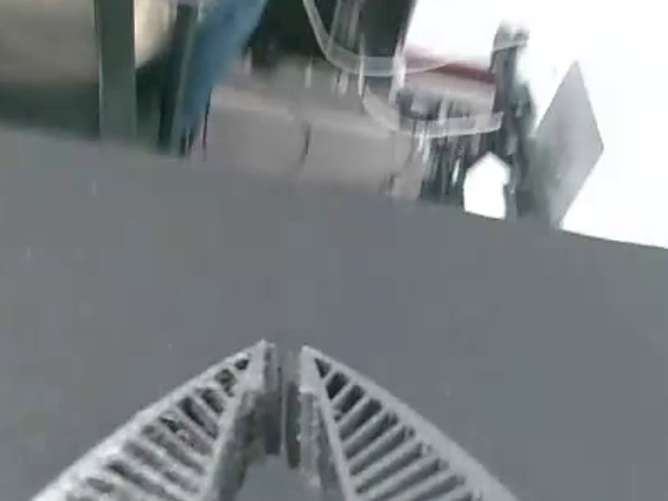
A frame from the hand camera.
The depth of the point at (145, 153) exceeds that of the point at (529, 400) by 0.09m.
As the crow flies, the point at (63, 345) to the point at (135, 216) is 0.11m.
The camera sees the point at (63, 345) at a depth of 0.44m.
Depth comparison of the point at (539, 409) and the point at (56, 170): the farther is the point at (56, 170).
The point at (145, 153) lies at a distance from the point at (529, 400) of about 0.31m.
